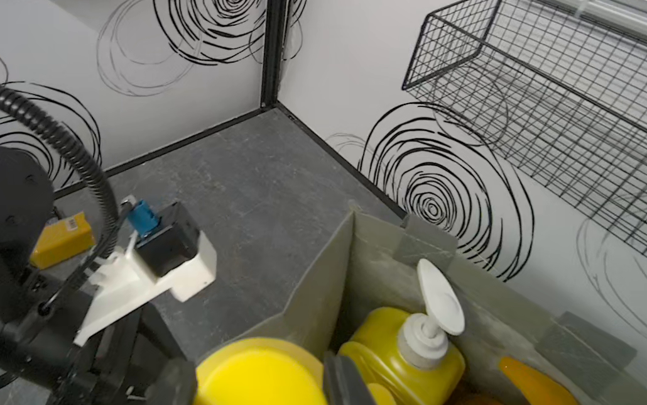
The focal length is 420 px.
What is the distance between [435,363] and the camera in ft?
1.19

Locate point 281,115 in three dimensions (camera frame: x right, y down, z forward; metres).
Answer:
(-0.097, -0.181, 0.908)

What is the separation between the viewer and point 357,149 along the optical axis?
0.86 meters

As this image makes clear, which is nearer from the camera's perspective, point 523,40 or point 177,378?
point 177,378

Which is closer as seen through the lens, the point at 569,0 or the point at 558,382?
the point at 558,382

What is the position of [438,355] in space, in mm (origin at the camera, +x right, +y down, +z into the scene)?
(82, 105, 359)

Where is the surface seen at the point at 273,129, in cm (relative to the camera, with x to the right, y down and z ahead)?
(-11.0, -14.5, 87.2)

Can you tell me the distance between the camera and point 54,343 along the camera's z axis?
24.0cm

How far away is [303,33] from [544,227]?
0.53m

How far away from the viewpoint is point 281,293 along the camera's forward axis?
2.110ft

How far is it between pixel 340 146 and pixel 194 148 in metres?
0.30

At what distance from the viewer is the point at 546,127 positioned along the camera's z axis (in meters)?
0.59

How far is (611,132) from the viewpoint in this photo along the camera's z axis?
1.769 feet

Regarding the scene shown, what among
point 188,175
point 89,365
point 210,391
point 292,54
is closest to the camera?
point 210,391

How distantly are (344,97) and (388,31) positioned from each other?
0.548 ft

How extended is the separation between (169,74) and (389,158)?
444 mm

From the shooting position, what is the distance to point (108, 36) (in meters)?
0.63

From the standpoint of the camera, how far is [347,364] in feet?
0.31

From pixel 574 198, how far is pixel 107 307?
22.89 inches

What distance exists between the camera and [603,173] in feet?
1.87

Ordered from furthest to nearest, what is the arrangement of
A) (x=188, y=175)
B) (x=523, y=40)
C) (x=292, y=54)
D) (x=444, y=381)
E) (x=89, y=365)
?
1. (x=292, y=54)
2. (x=188, y=175)
3. (x=523, y=40)
4. (x=444, y=381)
5. (x=89, y=365)

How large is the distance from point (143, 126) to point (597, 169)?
2.377 feet

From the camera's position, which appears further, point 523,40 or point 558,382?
point 523,40
